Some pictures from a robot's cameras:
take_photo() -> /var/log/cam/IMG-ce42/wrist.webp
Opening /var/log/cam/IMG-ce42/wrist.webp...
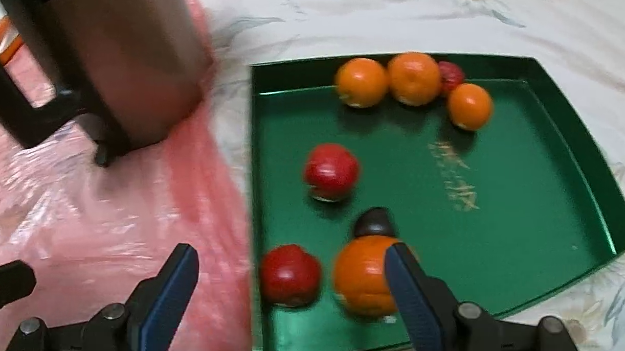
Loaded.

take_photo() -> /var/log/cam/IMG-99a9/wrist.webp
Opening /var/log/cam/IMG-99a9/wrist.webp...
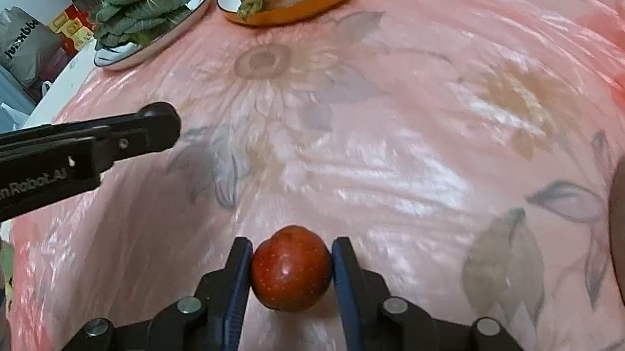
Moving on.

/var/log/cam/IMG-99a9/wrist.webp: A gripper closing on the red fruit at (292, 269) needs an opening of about 1 inch.
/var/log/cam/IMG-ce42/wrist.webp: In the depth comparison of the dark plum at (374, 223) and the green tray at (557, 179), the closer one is the dark plum.
